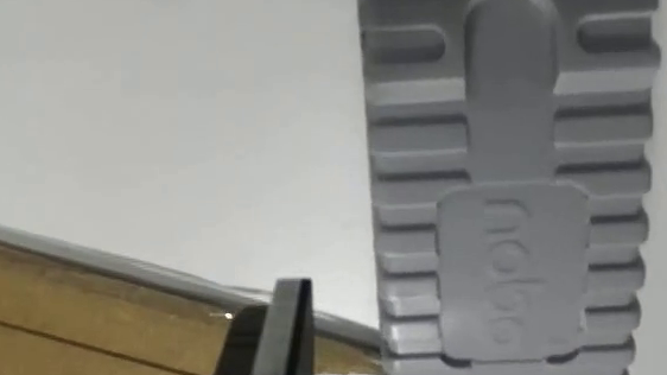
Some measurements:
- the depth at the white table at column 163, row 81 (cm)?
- 21.3 centimeters
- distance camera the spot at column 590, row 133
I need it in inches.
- 6.1 inches
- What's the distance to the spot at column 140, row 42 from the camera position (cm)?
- 21.0 centimeters
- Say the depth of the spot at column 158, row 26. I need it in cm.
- 20.8 centimeters
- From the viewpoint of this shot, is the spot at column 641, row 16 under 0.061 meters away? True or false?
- false
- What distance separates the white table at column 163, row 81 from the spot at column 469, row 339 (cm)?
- 9.8 centimeters
